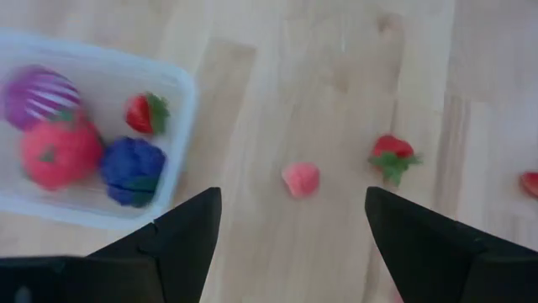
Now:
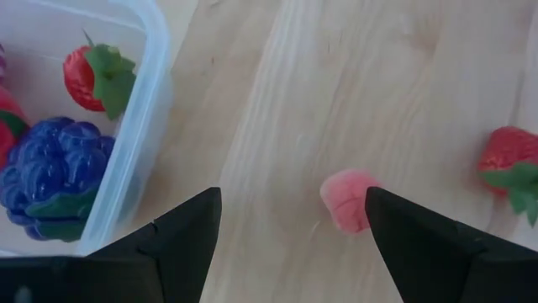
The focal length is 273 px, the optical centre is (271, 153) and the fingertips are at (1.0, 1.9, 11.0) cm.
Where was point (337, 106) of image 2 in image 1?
[291, 125]
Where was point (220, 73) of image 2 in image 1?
[219, 105]
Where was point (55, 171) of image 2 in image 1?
[135, 165]
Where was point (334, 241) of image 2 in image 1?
[293, 206]
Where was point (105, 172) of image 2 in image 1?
[163, 168]
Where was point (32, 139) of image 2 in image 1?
[117, 149]
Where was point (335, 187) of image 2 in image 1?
[290, 172]
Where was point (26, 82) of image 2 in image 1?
[96, 116]
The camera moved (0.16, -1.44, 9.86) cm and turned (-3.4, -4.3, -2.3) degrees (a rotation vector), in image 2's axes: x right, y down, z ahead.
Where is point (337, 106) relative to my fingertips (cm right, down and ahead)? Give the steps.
Same point in image 1: (291, 125)
Lens distortion: small
With the camera's turn undone = (291, 125) rotated by (3.4, 4.3, 2.3) degrees = (313, 109)
Disparity in x = 313 − 337 = -24 px
Pixels from centre = 313 − 271 = 42 px
Depth = (focal length × move right − pixels from centre × move ahead) ÷ disparity = (273 × 0.16 − 42 × 9.86) ÷ (-24) = (43.68 − 414.12) ÷ (-24) = -370.44 ÷ (-24) = 15.4 cm
Right of the camera = (x − centre x) × depth ÷ focal length = (337 − 271) × 15.4 ÷ 273 = 3.7 cm
Down from the camera = (y − centre y) × depth ÷ focal length = (106 − 153) × 15.4 ÷ 273 = -2.7 cm
Offset = (right, down, depth) − fingertips = (3.7, -2.7, 15.4) − (1.0, 1.9, 11.0) = (2.7, -4.6, 4.4) cm
If I closed now, would that point be between the fingertips? no
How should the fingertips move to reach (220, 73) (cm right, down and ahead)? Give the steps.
Same point in image 1: (219, 105)
Lens distortion: small
With the camera's turn undone = (219, 105) rotated by (3.4, 4.3, 2.3) degrees = (242, 87)
Disparity in x = 242 − 220 = 22 px
Pixels from centre = 242 − 271 = -29 px
Depth = (focal length × move right − pixels from centre × move ahead) ÷ disparity = (273 × 0.16 − (-29) × 9.86) ÷ 22 = (43.68 − (-285.94)) ÷ 22 = 329.62 ÷ 22 = 15.0 cm
Right of the camera = (x − centre x) × depth ÷ focal length = (220 − 271) × 15.0 ÷ 273 = -2.8 cm
Down from the camera = (y − centre y) × depth ÷ focal length = (73 − 153) × 15.0 ÷ 273 = -4.4 cm
Offset = (right, down, depth) − fingertips = (-2.8, -4.4, 15.0) − (1.0, 1.9, 11.0) = (-3.8, -6.3, 4.0) cm
If I closed now, would that point be between the fingertips? no
